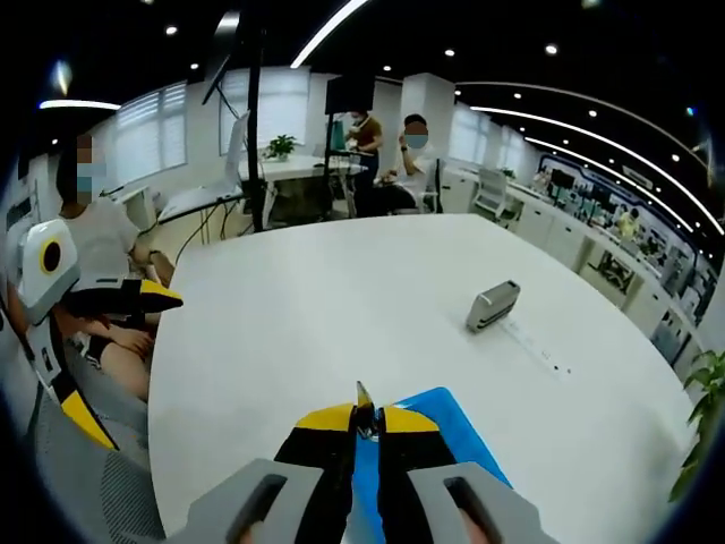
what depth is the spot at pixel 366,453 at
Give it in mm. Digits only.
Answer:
197
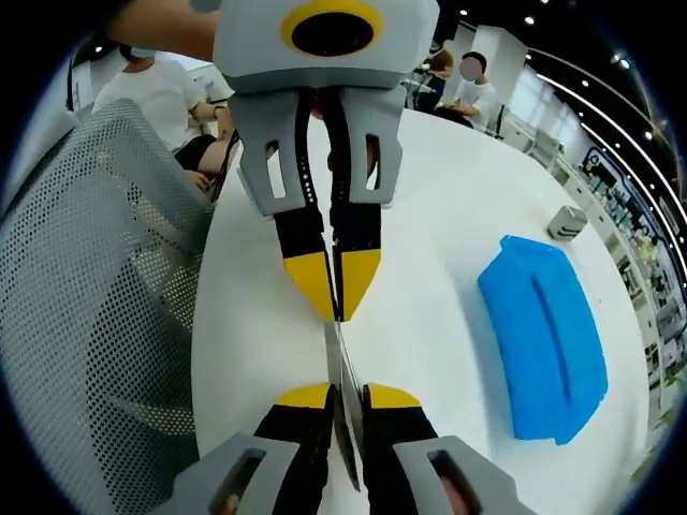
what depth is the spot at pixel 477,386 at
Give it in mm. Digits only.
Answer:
130
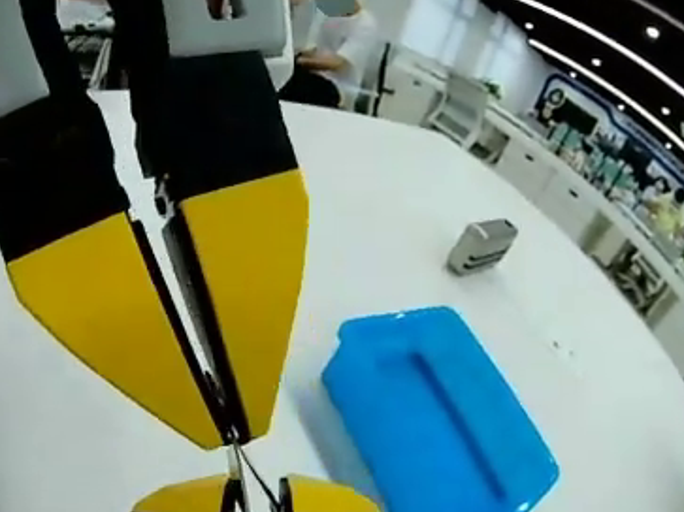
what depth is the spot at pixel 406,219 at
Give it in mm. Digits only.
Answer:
544
